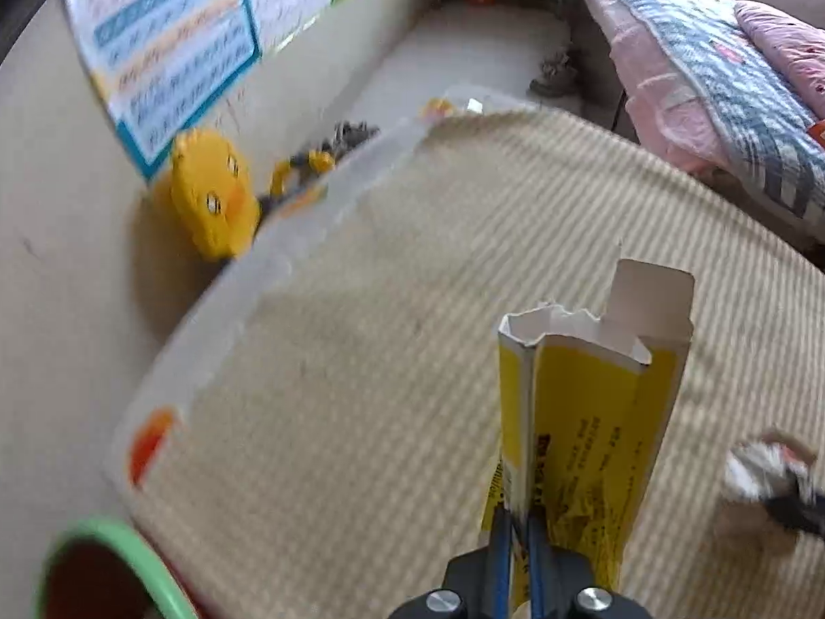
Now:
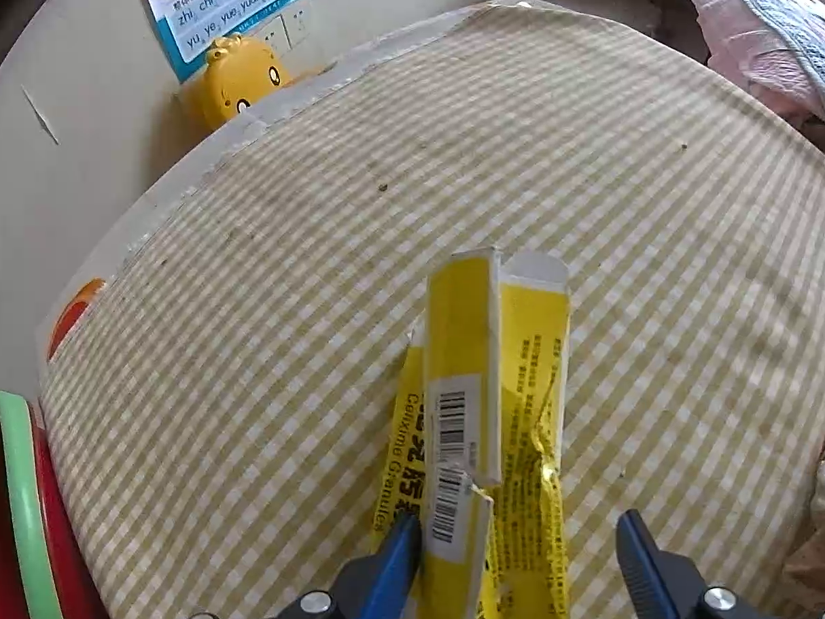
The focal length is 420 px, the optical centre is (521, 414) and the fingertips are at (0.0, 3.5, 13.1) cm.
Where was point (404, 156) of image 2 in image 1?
[424, 293]
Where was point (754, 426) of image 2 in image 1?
[688, 449]
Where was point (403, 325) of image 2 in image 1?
[466, 429]
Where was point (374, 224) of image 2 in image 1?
[422, 357]
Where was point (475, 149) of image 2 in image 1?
[475, 280]
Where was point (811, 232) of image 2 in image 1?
[720, 289]
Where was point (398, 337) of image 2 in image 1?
[465, 437]
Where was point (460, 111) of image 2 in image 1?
[454, 242]
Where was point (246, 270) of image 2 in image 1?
[331, 399]
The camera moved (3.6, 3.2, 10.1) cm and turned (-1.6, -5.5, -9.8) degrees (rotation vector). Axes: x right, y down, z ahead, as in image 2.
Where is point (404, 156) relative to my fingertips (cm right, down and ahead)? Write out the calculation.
In image 1: (424, 293)
Lens distortion: too large to triangulate
Depth by eye: about 18.0 cm
Right of the camera: about -6.0 cm
Down from the camera: about -13.2 cm
From the fingertips = (right, down, depth) - fingertips = (-6.0, -13.2, 18.0) - (0.0, 3.5, 13.1) = (-6.0, -16.7, 4.9) cm
Would the fingertips close on that exact spot? no
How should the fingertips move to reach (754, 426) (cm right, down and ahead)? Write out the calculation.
In image 1: (688, 449)
Lens distortion: too large to triangulate
Depth by eye: about 15.9 cm
Right of the camera: about 9.9 cm
Down from the camera: about 0.5 cm
From the fingertips = (right, down, depth) - fingertips = (9.9, 0.5, 15.9) - (0.0, 3.5, 13.1) = (9.9, -3.0, 2.8) cm
Would the fingertips close on that exact spot? no
